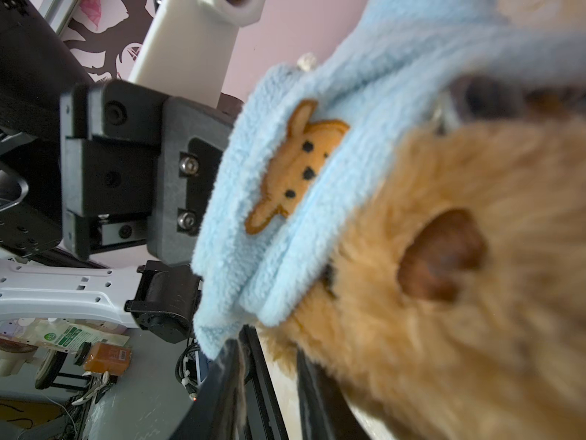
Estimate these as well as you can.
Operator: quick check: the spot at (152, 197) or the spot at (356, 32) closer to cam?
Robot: The spot at (356, 32)
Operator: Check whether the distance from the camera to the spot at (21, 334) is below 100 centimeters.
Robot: Yes
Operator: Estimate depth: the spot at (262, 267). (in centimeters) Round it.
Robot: 7 centimeters
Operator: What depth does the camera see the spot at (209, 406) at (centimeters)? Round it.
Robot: 6 centimeters
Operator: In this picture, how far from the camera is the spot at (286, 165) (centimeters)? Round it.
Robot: 7 centimeters
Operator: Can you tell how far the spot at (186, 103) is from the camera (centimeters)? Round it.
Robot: 9 centimeters
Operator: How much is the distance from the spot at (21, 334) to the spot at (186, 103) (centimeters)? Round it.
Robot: 81 centimeters
